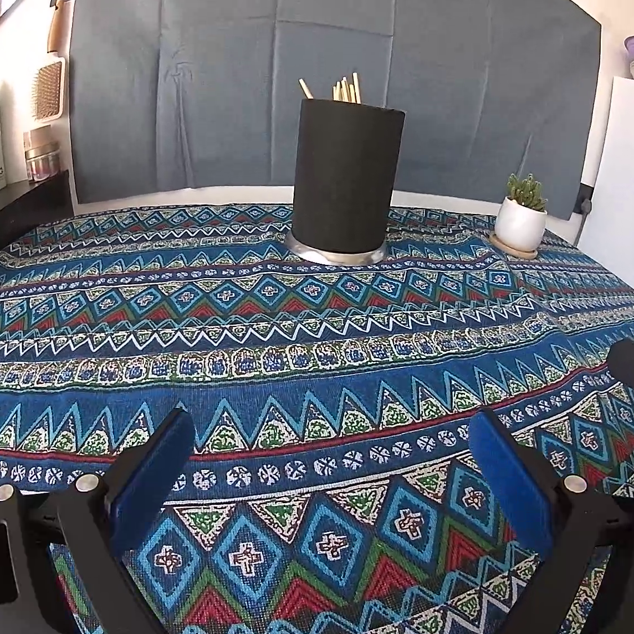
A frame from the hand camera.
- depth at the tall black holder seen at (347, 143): 284 mm
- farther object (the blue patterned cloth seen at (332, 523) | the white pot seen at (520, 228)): the white pot
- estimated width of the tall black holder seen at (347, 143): 100 mm
